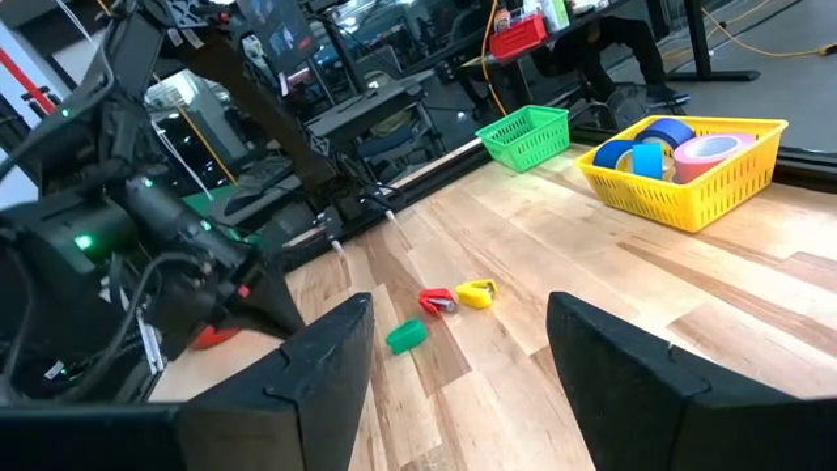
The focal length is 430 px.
Going by the picture, should the tape be shifted right or left to make it more off-centre?
Answer: right
With the gripper at the image centre, which of its sides is more likely to bump the yellow basket @ [684, 207], left or right?
Answer: right
